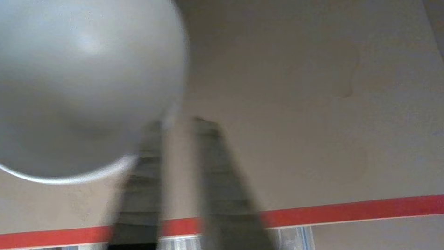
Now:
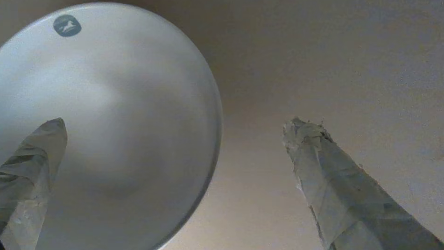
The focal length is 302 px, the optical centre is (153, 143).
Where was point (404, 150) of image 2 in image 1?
[319, 91]
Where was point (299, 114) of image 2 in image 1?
[237, 61]
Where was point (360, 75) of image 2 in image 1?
[289, 30]
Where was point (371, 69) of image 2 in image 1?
[298, 25]
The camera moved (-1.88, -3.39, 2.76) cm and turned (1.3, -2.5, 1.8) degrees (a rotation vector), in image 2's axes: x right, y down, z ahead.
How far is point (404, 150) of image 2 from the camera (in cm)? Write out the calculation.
In image 1: (319, 91)
Lens distortion: too large to triangulate
Estimated depth ≈ 14.8 cm
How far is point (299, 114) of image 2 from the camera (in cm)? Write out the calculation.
In image 1: (237, 61)
Lens distortion: small
Corrected for the turn = (237, 61) rotated by (-1.3, 2.5, -1.8) degrees = (248, 64)
Disparity in x = 248 - 299 = -51 px
Pixels from centre = 248 - 153 = 95 px
Depth = (focal length · move right - pixels from centre · move ahead) / disparity = (302 · (-1.88) - 95 · 2.76) / (-51) = (-567.76 - 262.2) / (-51) = -829.96 / (-51) = 16.3 cm
